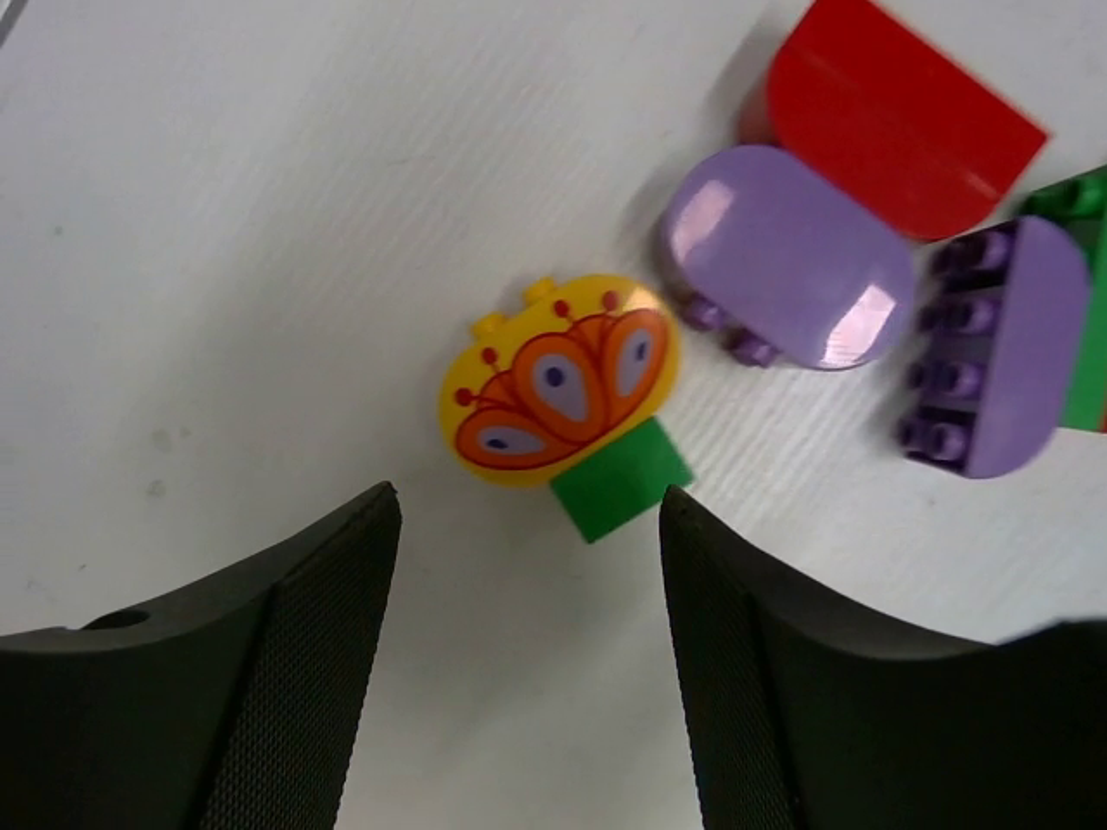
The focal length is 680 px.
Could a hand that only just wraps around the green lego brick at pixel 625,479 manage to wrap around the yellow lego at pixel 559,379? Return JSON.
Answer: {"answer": "no"}
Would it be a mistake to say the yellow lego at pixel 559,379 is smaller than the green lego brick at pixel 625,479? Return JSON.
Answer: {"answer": "yes"}
